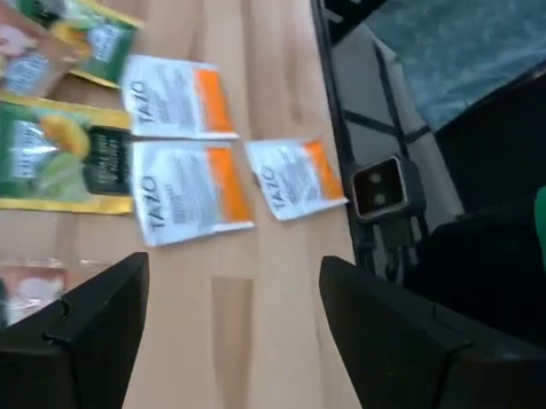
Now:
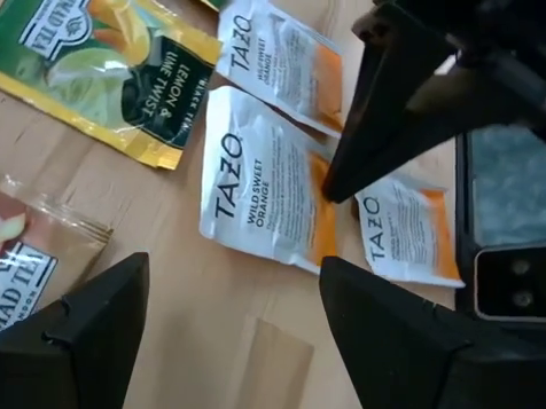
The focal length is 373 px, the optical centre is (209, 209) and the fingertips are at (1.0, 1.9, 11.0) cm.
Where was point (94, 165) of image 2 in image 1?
[84, 228]
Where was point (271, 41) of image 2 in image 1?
[162, 89]
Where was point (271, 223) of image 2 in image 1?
[191, 216]
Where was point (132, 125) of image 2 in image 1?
[96, 194]
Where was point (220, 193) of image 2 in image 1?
[151, 216]
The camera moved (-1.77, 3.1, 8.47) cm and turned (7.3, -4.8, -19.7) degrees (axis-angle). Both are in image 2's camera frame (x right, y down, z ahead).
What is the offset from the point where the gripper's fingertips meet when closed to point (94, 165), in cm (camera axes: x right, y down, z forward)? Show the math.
Match in image 1: (84, 228)
Lens distortion: small
Without the rotation = (84, 228) rotated by (-7.3, 4.8, 19.7) degrees = (109, 237)
Shift in y = 237 - 165 = 72 px
Pixels from centre = 237 - 209 = 28 px
Depth = (focal length * move down - pixels from centre * move ahead) / shift = (373 * 3.1 - 28 * 8.47) / 72 = (1156.3 - 237.16) / 72 = 919.14 / 72 = 12.8 cm
Right of the camera = (x - centre x) * depth / focal length = (94 - 209) * 12.8 / 373 = -3.9 cm
Down from the camera = (y - centre y) * depth / focal length = (165 - 209) * 12.8 / 373 = -1.5 cm
From the fingertips = (right, down, depth) - fingertips = (-3.9, -1.5, 12.8) - (1.0, 1.9, 11.0) = (-4.9, -3.4, 1.8) cm
Is that point where the fingertips would close? no
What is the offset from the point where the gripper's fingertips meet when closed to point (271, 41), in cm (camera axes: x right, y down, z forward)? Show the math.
Match in image 1: (162, 89)
Lens distortion: small
Without the rotation = (162, 89) rotated by (-7.3, 4.8, 19.7) degrees = (228, 136)
Shift in y = 136 - 41 = 95 px
Pixels from centre = 136 - 209 = -73 px
Depth = (focal length * move down - pixels from centre * move ahead) / shift = (373 * 3.1 - (-73) * 8.47) / 95 = (1156.3 - (-618.31)) / 95 = 1774.61 / 95 = 18.7 cm
Right of the camera = (x - centre x) * depth / focal length = (271 - 209) * 18.7 / 373 = 3.1 cm
Down from the camera = (y - centre y) * depth / focal length = (41 - 209) * 18.7 / 373 = -8.4 cm
From the fingertips = (right, down, depth) - fingertips = (3.1, -8.4, 18.7) - (1.0, 1.9, 11.0) = (2.1, -10.3, 7.7) cm
Is that point where the fingertips would close? no
